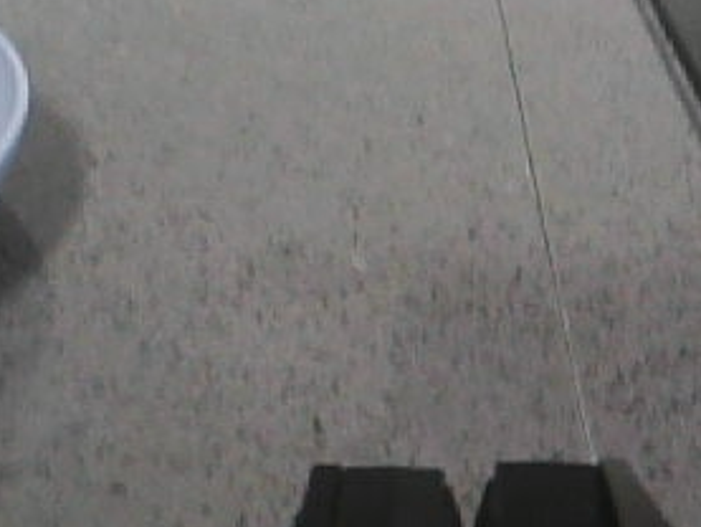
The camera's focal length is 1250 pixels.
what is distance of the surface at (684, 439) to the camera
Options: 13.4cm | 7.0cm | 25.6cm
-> 25.6cm
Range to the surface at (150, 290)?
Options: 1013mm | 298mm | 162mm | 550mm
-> 298mm
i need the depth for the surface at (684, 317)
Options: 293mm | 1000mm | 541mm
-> 293mm
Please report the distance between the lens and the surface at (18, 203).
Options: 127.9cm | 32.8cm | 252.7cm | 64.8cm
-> 32.8cm
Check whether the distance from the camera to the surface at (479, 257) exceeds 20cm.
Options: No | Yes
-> Yes
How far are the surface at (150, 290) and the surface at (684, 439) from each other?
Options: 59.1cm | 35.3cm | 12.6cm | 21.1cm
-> 12.6cm
